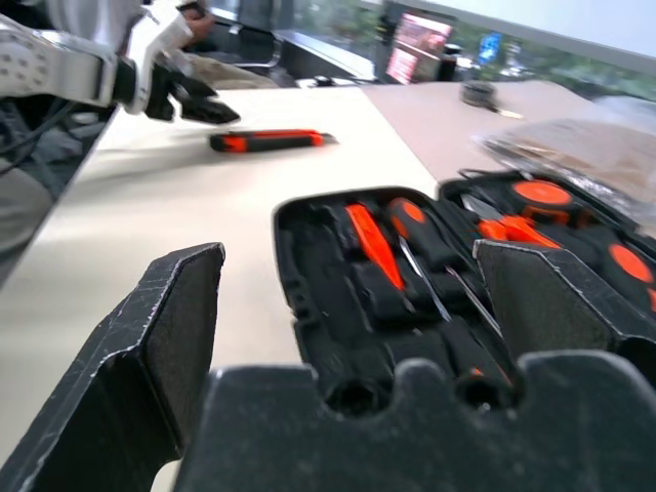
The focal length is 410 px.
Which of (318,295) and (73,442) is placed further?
(318,295)

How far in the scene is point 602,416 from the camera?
0.045 m

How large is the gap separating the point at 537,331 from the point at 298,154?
1.552ft

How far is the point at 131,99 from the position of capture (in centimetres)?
42.2

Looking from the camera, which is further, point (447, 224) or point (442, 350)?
point (447, 224)

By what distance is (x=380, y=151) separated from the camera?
0.549m

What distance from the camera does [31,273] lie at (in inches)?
13.07

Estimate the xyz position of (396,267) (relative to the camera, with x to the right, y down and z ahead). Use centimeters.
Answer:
(5.4, 1.7, 29.6)

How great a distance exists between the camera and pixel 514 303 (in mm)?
85

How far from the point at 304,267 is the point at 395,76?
3.405 ft

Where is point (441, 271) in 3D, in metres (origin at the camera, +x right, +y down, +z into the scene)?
(0.086, 0.020, 0.293)

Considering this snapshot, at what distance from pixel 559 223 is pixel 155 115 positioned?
433mm

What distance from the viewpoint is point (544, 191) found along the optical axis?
367mm

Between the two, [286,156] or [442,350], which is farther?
[286,156]

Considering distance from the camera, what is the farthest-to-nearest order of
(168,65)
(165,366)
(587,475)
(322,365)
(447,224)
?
1. (168,65)
2. (447,224)
3. (322,365)
4. (165,366)
5. (587,475)

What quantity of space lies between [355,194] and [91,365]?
30.9 centimetres

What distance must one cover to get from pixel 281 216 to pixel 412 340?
5.69 inches

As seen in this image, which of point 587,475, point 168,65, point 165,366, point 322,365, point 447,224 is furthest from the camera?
point 168,65

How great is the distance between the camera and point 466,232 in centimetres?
31.7

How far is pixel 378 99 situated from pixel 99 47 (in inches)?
18.20

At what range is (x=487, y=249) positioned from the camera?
99 millimetres

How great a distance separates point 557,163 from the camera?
1.575 feet

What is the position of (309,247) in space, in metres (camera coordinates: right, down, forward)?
(-0.011, 0.003, 0.321)
